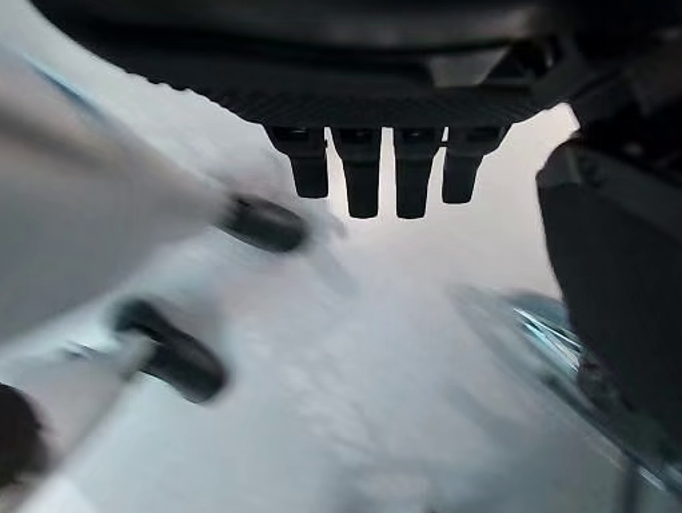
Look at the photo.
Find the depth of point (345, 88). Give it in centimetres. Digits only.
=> 6.2
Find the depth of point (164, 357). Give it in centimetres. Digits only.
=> 55.3
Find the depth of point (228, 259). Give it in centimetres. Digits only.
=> 57.3
